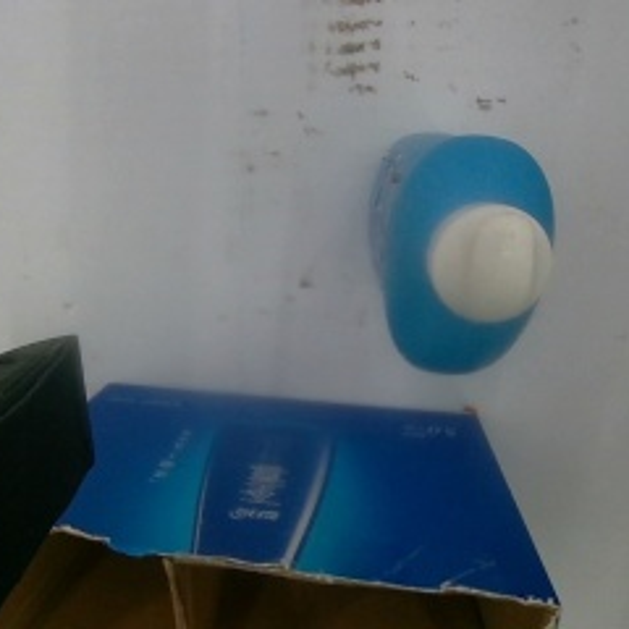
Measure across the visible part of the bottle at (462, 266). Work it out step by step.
Physical span ≈ 7.6 cm
Edge pixels: (462, 137), (462, 370)
Apparent span = 370 − 137 = 233 px
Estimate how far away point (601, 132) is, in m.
0.318
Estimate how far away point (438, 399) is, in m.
0.369
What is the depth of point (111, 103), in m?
0.333
